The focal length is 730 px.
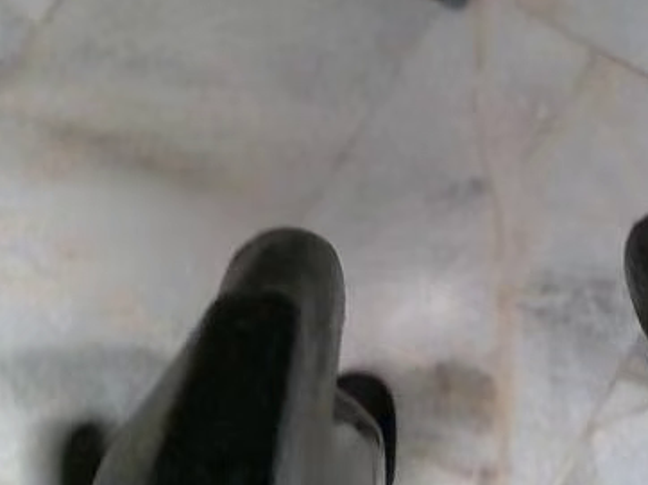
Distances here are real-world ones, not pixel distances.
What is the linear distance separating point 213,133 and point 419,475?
0.37 metres

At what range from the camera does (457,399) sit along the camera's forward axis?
0.63 m

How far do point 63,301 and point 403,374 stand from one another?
0.32 meters

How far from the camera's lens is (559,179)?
64.3cm

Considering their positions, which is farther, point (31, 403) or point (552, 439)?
point (31, 403)

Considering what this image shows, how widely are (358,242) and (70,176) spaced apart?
28.2 centimetres

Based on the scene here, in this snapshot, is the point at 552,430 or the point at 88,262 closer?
the point at 552,430

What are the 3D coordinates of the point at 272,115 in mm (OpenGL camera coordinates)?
(-46, 120, -690)

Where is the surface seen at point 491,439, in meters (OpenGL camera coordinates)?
(0.150, -0.176, -0.625)

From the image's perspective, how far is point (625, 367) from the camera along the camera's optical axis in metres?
0.61

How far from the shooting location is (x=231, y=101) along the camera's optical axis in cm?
69.8

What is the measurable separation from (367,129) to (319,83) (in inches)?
2.57

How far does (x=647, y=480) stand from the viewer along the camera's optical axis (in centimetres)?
59.9

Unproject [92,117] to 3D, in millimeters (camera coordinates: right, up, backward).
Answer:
(-218, 120, -718)

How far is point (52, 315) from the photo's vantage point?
699mm

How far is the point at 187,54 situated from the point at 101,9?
0.324ft

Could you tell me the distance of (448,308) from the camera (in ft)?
2.11

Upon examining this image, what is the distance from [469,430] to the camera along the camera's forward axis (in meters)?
0.63

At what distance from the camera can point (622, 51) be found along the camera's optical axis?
65.1cm

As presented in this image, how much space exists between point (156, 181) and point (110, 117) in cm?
7.9
